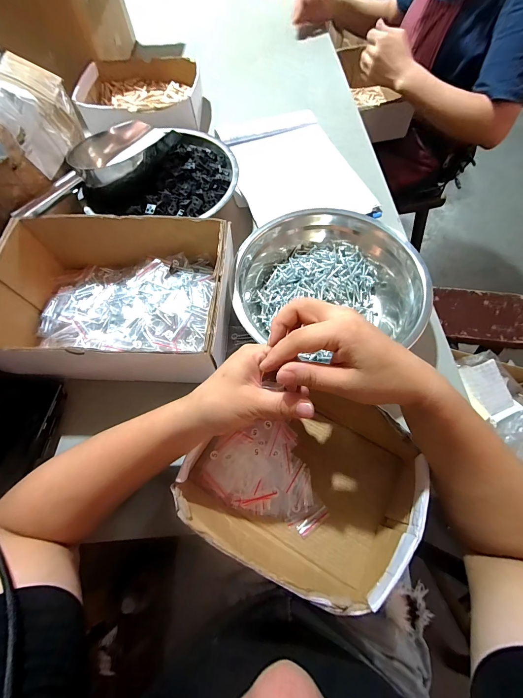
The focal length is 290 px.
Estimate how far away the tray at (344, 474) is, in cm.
31.4
